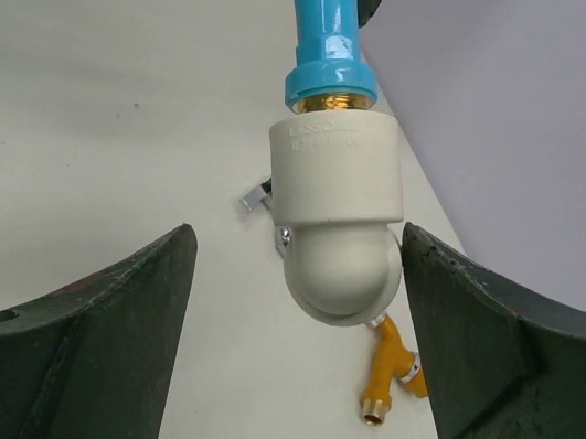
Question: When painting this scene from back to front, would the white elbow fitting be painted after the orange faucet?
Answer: Yes

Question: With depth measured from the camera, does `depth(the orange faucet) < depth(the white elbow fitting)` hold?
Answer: No

